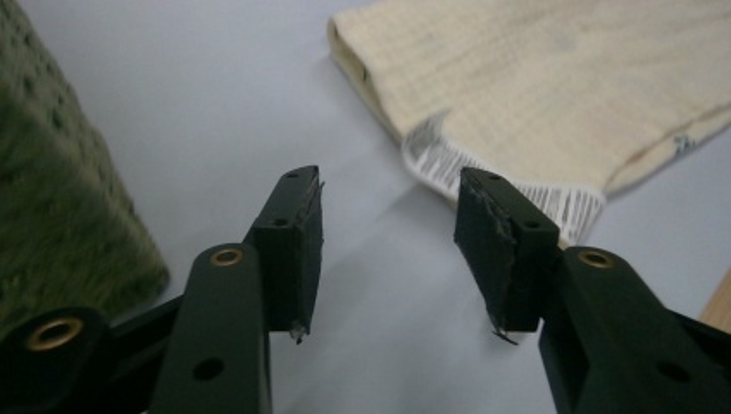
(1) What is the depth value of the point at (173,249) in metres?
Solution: 0.133 m
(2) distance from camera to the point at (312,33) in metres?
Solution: 0.210 m
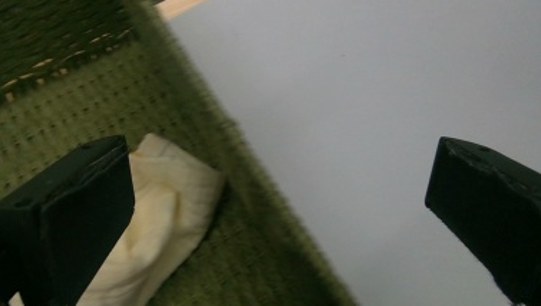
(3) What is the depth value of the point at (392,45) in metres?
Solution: 0.296 m
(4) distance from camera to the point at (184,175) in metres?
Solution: 0.212 m
